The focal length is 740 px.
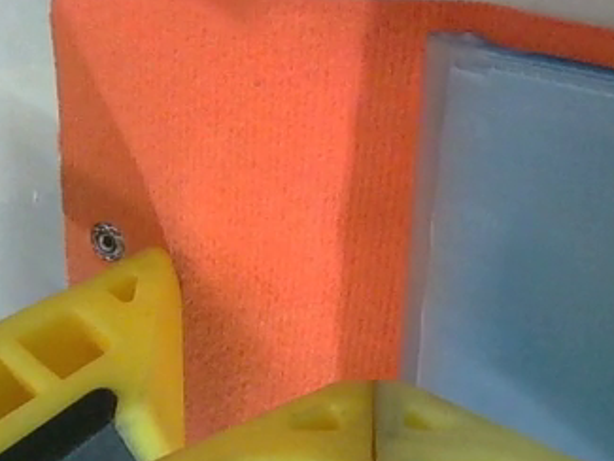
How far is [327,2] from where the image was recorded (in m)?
0.106

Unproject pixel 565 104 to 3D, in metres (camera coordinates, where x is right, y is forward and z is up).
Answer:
(0.033, 0.092, 0.016)

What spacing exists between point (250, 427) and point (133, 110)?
69 mm

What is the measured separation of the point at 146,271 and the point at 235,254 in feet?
0.049

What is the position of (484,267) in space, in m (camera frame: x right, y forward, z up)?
(0.025, 0.105, -0.005)

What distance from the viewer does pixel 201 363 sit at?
0.145 m

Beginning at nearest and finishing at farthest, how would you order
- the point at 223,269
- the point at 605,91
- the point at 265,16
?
1. the point at 605,91
2. the point at 265,16
3. the point at 223,269

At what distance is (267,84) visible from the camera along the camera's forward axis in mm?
114

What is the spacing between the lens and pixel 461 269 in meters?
0.108

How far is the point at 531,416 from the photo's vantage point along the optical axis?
107 mm

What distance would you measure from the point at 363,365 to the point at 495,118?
0.048m

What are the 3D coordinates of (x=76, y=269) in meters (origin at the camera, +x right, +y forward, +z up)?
(-0.049, 0.165, -0.008)

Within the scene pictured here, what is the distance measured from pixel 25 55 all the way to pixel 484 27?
155 mm

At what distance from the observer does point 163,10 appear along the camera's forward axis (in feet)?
0.387

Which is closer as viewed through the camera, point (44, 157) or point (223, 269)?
point (223, 269)

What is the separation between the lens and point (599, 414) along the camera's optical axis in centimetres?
9.9

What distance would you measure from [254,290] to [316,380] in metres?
0.019

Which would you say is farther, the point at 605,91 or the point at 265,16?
the point at 265,16

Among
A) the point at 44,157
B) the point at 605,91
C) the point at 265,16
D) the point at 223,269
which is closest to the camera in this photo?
the point at 605,91

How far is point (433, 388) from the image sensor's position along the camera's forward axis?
11.9 centimetres

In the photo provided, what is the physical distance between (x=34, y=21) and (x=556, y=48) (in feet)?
0.515

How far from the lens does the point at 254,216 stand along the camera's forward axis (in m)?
0.124

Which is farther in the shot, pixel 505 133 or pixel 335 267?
pixel 335 267
